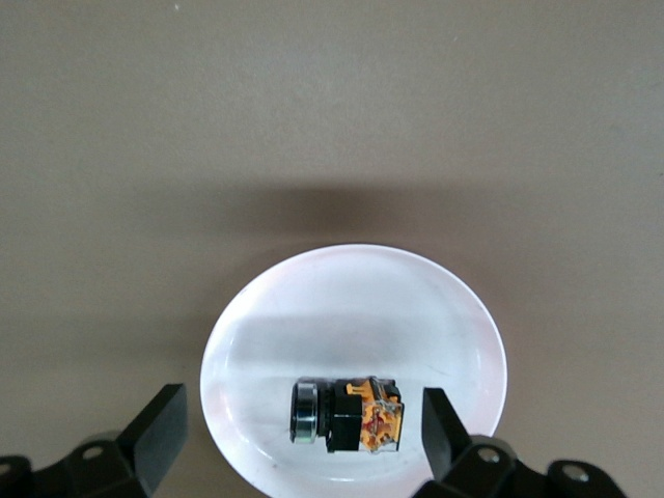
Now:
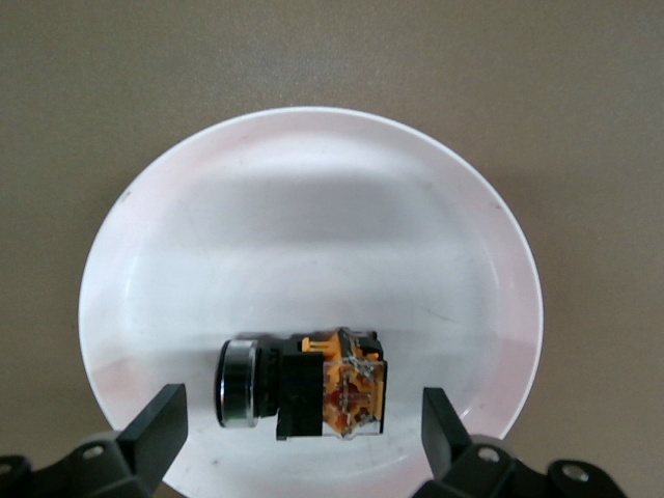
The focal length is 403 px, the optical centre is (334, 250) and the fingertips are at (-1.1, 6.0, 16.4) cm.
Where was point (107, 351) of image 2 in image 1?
[214, 385]
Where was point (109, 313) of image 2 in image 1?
[217, 361]
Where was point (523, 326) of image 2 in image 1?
[493, 382]
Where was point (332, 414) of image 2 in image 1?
[366, 436]
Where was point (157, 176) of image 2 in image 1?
[261, 279]
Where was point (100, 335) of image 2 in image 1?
[211, 375]
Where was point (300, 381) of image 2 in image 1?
[347, 414]
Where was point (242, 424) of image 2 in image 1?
[306, 441]
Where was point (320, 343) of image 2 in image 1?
[358, 388]
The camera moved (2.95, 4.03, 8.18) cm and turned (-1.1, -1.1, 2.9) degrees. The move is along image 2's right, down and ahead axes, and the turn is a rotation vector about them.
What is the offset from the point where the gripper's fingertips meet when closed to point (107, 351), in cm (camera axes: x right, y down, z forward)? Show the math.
In image 1: (214, 385)
Lens distortion: small
Corrected for the turn = (214, 385) rotated by (1.1, 1.1, -2.9) degrees = (230, 381)
Parallax in x = 230 − 107 = 123 px
Pixels from centre = 230 − 334 = -104 px
Depth = (focal length × move right − pixels from centre × move ahead) / parallax = (403 × 2.95 − (-104) × 8.18) / 123 = (1188.85 − (-850.72)) / 123 = 2039.57 / 123 = 16.6 cm
Right of the camera ≈ -9.5 cm
Down from the camera ≈ 4.2 cm
Offset = (right, down, depth) − fingertips = (-9.5, 4.2, 16.6) − (-1.1, 6.0, 16.4) = (-8.4, -1.8, 0.2) cm
Between the fingers? no
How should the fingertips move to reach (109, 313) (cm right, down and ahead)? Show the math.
In image 1: (217, 361)
Lens distortion: small
Corrected for the turn = (217, 361) rotated by (1.1, 1.1, -2.9) degrees = (231, 358)
Parallax in x = 231 − 109 = 122 px
Pixels from centre = 231 − 334 = -103 px
Depth = (focal length × move right − pixels from centre × move ahead) / parallax = (403 × 2.95 − (-103) × 8.18) / 122 = (1188.85 − (-842.54)) / 122 = 2031.39 / 122 = 16.7 cm
Right of the camera = (x − centre x) × depth / focal length = (109 − 334) × 16.7 / 403 = -9.3 cm
Down from the camera = (y − centre y) × depth / focal length = (313 − 250) × 16.7 / 403 = 2.6 cm
Offset = (right, down, depth) − fingertips = (-9.3, 2.6, 16.7) − (-1.1, 6.0, 16.4) = (-8.2, -3.4, 0.3) cm
Between the fingers? no
